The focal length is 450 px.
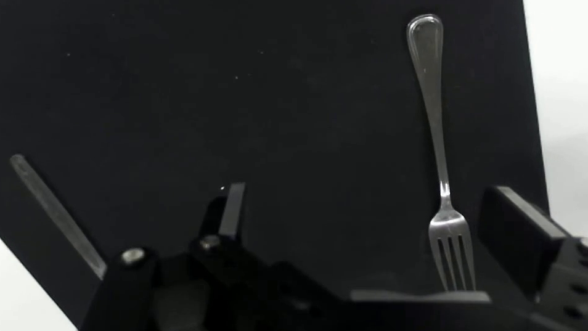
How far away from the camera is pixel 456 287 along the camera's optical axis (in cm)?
32.1

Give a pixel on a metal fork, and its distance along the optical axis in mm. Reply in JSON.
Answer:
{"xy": [449, 224], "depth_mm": 294}

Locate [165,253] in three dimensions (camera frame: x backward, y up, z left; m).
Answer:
(-0.322, -0.062, 0.092)

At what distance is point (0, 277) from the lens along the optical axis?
35.0cm

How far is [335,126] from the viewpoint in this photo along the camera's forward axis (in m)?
0.26

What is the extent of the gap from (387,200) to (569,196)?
0.361ft

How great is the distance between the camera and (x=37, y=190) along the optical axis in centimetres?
30.4

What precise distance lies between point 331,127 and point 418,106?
50mm

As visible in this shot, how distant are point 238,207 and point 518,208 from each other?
0.286 ft

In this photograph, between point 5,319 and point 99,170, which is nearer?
point 99,170

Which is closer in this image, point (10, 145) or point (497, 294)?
point (10, 145)

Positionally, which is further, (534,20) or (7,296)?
(7,296)

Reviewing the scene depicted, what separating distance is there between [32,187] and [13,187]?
14 millimetres

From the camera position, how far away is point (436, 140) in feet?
0.87

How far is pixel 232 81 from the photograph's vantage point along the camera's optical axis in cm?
25.4

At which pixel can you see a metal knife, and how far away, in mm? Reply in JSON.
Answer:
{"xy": [57, 211], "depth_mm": 312}

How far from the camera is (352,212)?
29.5 cm

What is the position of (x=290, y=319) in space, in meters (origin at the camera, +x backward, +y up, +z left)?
(-0.084, -0.028, 0.001)

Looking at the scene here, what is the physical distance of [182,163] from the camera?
0.28m
